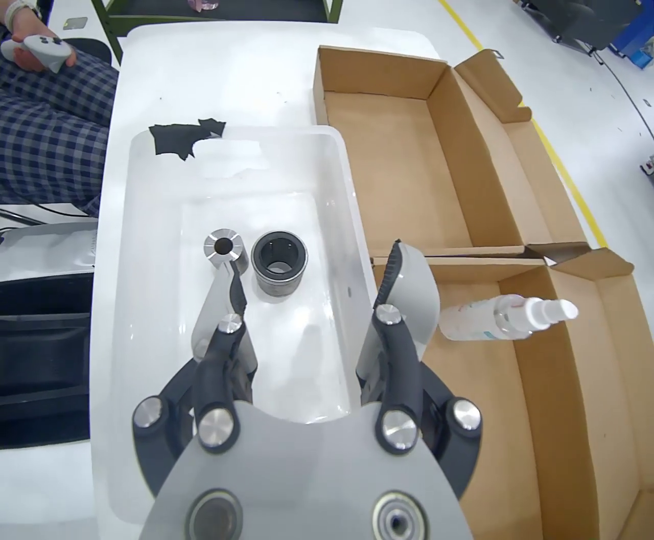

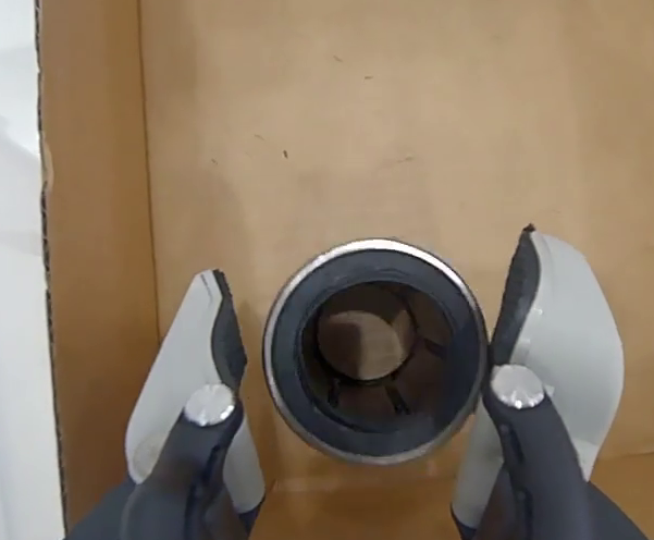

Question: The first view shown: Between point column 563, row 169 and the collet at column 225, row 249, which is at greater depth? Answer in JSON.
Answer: {"estimate": "point column 563, row 169"}

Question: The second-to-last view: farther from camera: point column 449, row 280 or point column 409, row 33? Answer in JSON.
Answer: {"estimate": "point column 409, row 33"}

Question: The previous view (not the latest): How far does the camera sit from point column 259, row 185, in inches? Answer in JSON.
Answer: {"estimate_in": 12.0}

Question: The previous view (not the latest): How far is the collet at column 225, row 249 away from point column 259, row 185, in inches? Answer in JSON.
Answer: {"estimate_in": 4.1}

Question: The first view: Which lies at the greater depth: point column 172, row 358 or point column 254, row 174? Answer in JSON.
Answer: {"estimate": "point column 254, row 174"}

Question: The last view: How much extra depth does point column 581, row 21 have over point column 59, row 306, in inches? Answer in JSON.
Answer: {"estimate_in": 2.3}

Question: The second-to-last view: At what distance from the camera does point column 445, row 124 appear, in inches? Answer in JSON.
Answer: {"estimate_in": 15.0}

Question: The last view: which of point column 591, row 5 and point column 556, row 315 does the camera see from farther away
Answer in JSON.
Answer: {"estimate": "point column 591, row 5"}

